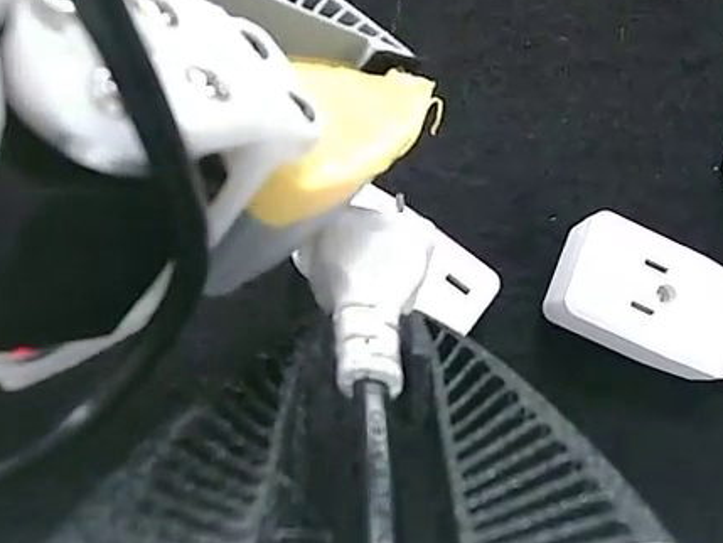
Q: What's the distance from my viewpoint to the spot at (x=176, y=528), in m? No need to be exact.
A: 0.09 m.
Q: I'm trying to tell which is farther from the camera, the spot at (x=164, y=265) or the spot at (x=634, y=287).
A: The spot at (x=634, y=287).
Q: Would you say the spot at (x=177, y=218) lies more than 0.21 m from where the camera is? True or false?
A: False.
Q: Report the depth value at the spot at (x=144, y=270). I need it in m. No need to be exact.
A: 0.09 m.
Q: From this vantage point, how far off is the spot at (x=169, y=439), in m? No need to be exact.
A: 0.10 m.
